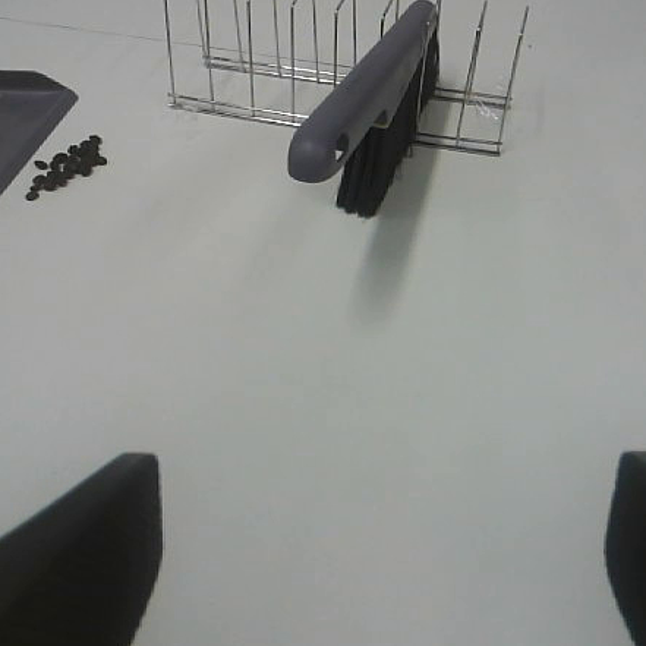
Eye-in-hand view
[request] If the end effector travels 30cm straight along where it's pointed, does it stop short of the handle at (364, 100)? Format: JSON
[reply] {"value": true}
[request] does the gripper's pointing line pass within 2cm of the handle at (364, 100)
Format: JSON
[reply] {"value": false}
